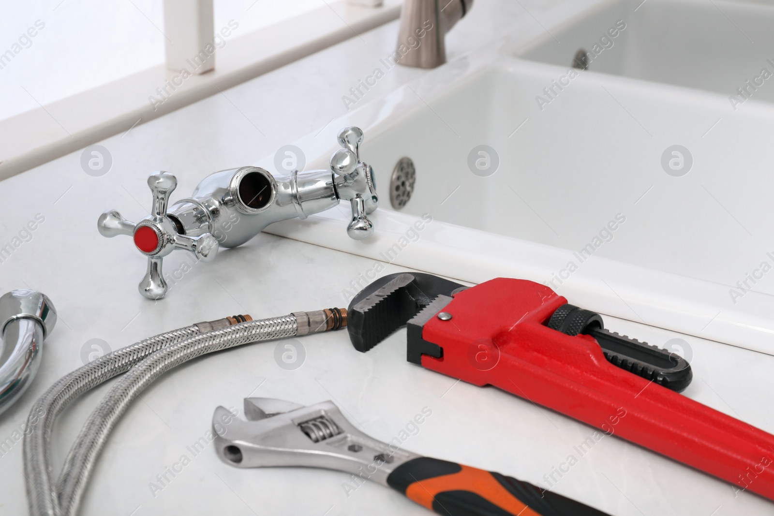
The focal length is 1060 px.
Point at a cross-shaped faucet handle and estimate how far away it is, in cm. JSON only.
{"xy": [157, 235], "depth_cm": 53.4}
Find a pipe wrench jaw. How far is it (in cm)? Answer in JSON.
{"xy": [496, 312], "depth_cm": 50.6}
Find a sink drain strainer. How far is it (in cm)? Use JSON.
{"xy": [402, 183], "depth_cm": 78.9}
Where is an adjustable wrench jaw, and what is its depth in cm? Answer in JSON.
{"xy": [302, 439], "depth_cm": 45.2}
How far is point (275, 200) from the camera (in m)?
0.59
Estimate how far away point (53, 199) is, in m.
0.65
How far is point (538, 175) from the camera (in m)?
0.91
